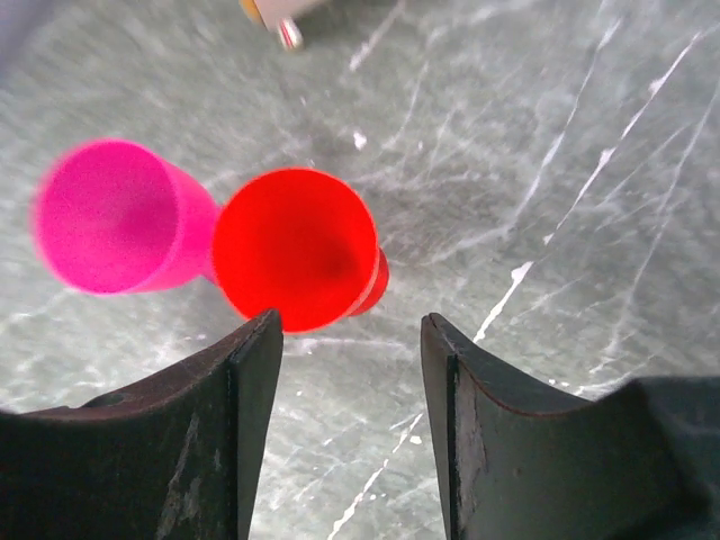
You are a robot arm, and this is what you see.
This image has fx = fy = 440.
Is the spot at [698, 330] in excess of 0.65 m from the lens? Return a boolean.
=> False
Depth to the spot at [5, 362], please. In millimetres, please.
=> 408
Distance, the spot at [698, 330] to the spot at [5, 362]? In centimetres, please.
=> 60.8
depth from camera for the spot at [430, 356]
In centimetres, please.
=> 13.4
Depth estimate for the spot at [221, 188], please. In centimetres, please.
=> 39.7
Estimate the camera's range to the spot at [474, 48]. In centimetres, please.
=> 38.2
